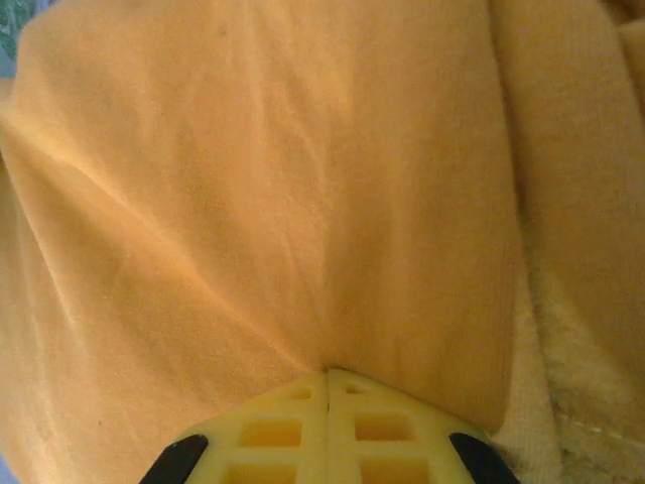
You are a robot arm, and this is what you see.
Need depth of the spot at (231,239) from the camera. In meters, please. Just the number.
0.098
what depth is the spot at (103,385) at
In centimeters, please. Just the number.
12.6
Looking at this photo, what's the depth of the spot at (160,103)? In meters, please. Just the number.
0.106
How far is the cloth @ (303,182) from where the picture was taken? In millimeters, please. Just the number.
86
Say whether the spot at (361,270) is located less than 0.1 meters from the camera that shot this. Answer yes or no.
yes
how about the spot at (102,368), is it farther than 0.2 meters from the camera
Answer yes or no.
no
